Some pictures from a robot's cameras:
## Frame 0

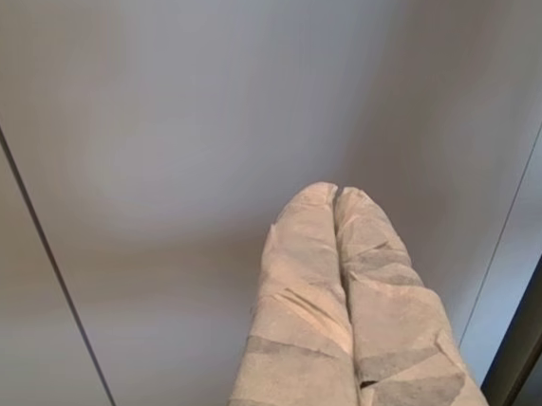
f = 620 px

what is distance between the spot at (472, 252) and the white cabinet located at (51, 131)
47.2 centimeters
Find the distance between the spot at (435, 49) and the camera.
49.7 centimeters
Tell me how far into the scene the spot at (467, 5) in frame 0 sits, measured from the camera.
47.7 centimeters
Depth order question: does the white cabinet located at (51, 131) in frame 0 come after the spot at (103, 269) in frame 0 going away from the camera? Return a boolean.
false
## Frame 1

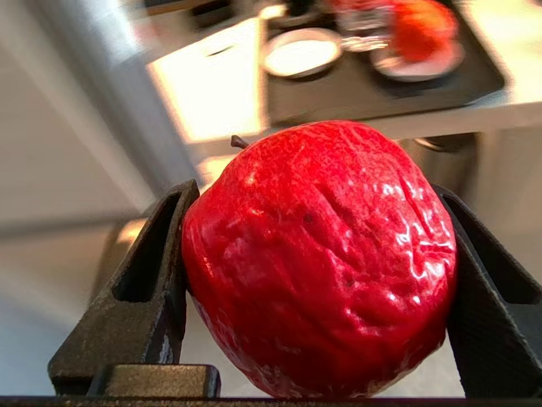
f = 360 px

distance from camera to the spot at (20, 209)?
46.0 centimeters
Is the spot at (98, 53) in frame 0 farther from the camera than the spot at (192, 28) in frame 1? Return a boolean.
false
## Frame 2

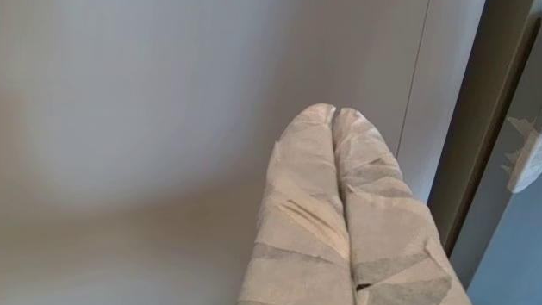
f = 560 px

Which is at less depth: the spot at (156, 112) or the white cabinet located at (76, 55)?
the white cabinet located at (76, 55)
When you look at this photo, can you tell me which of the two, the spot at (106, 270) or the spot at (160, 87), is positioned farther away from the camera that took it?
the spot at (106, 270)
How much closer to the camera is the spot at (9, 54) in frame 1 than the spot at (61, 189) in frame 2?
18.3 centimeters
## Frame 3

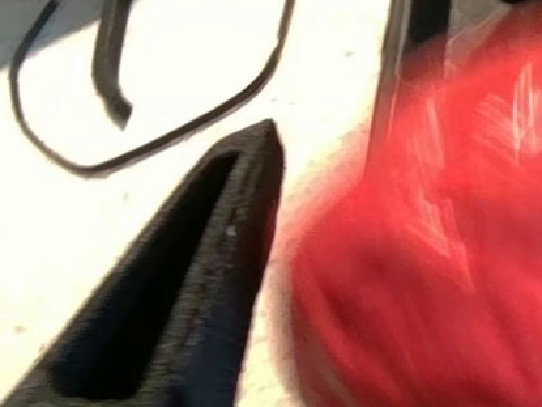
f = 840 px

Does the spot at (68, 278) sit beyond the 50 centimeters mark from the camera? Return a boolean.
false
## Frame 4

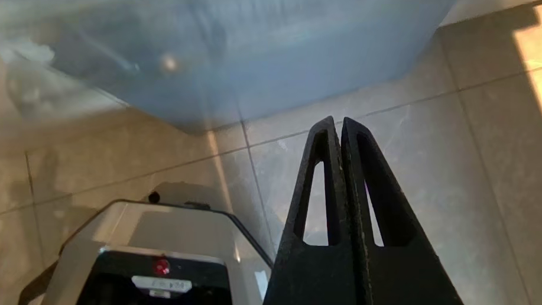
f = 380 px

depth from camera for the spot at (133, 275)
81.9 centimeters
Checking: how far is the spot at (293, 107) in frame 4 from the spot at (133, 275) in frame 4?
57.9 centimeters
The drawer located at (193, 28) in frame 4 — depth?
52.7 centimeters
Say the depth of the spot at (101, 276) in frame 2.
57.1 centimeters
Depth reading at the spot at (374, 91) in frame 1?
49.2 centimeters
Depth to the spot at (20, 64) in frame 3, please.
29.5 centimeters
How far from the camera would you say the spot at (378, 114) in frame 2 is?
57.8 centimeters
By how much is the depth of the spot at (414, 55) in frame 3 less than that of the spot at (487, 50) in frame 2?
36.5 centimeters
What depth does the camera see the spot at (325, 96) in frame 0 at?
50.4 centimeters
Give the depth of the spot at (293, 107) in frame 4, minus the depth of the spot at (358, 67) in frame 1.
55.8 centimeters
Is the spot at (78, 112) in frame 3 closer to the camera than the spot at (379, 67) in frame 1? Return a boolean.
true
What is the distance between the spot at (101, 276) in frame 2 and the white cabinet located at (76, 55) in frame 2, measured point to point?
26.7 centimeters
